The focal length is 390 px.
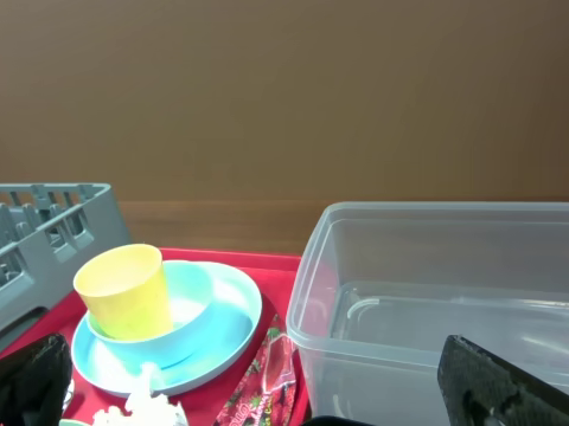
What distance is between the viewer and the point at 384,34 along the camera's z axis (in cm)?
51.3

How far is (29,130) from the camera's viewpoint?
0.707 m

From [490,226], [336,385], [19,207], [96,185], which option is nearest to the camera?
[336,385]

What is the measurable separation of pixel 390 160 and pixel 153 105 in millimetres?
393

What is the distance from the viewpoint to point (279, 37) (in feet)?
1.773

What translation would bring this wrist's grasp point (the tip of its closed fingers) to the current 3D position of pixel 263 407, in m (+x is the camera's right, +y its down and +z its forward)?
(-0.008, 0.110, 0.188)

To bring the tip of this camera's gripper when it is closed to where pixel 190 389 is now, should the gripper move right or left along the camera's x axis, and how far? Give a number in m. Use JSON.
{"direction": "left", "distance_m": 0.069}

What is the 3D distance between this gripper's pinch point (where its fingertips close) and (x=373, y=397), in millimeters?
164

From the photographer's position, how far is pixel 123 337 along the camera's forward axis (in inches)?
12.13

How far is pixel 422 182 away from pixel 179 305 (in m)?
0.401

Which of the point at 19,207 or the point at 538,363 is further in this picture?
the point at 19,207

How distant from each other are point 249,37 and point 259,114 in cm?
11.2

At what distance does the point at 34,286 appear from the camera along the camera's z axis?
386mm

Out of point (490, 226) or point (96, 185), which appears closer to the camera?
point (490, 226)

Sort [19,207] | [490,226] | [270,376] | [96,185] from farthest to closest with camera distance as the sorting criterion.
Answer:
1. [19,207]
2. [96,185]
3. [490,226]
4. [270,376]

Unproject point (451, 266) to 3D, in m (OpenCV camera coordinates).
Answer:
(0.153, 0.050, 0.366)

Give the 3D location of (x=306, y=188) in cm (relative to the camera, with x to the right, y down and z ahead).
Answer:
(3.5, -4.0, 64.2)

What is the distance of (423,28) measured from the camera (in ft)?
1.642

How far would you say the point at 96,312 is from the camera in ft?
0.975

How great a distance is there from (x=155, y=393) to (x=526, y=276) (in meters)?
0.327

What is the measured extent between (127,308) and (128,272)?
0.037 metres

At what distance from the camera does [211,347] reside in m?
0.344

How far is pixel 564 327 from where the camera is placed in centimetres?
33.6

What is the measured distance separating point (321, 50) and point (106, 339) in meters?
0.451

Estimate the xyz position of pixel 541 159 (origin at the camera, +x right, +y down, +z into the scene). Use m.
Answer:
(0.345, -0.073, 0.543)

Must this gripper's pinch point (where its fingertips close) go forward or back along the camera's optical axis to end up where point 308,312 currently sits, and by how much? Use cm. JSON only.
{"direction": "forward", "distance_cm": 16.4}

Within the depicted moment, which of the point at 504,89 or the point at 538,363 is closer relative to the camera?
the point at 538,363
